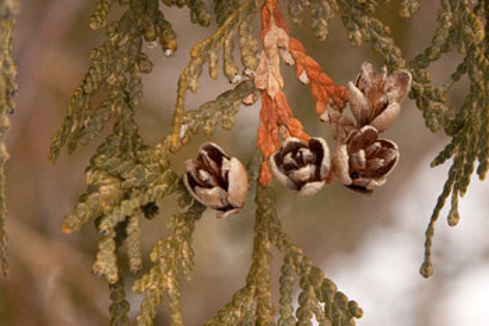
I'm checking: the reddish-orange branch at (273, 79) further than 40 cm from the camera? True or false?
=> false
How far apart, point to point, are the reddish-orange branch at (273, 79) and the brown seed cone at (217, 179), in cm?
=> 1.6 cm
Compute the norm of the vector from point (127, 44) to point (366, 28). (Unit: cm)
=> 3.3 cm
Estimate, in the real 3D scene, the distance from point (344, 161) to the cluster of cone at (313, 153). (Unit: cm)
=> 0.5 cm
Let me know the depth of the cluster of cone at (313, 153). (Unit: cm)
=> 16.2 cm
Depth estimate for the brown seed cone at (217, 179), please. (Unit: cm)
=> 16.7 cm
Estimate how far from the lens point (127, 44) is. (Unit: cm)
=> 18.0 cm
